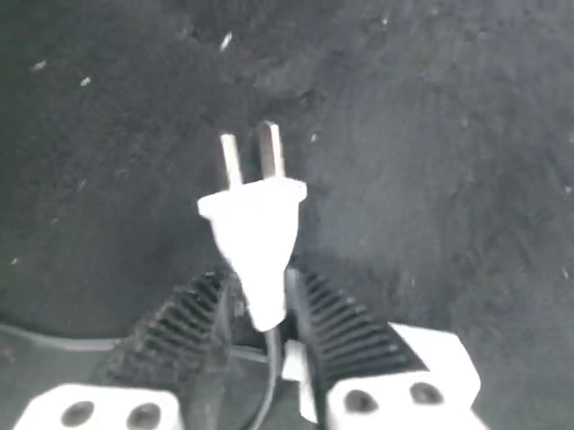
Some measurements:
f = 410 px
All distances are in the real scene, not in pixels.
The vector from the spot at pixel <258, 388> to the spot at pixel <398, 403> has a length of 8 cm.
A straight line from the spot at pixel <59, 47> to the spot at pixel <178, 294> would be 7 cm long.
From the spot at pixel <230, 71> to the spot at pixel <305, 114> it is 2 cm.
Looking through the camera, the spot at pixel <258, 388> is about 14 cm away.
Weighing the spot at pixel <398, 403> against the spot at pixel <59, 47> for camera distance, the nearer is the spot at pixel <398, 403>.
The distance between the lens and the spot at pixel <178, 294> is 11 cm.
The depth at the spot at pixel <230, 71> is 10 cm.
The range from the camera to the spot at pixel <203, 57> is 10 cm.
